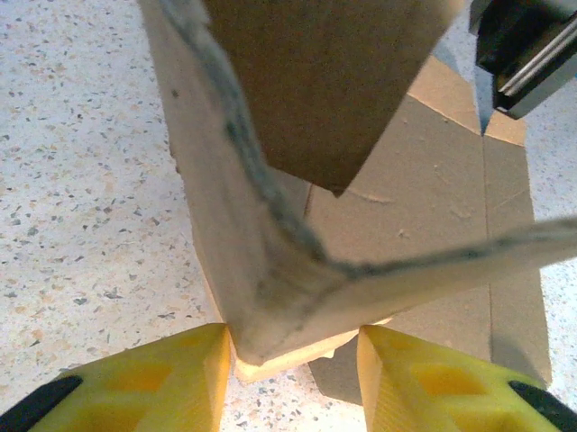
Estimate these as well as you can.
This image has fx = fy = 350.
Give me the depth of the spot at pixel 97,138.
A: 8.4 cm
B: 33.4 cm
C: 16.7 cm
C
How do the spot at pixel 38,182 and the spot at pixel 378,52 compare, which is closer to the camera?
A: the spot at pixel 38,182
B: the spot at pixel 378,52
B
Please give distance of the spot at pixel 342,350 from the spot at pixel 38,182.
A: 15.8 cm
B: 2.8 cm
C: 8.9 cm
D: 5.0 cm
A
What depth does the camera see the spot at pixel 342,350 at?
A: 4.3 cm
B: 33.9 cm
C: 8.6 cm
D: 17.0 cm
D
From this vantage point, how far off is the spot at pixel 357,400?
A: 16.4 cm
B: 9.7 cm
A
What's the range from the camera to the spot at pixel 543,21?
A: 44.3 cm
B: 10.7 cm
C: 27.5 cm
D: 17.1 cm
B
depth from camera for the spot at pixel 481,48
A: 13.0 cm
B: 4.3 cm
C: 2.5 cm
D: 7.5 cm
A
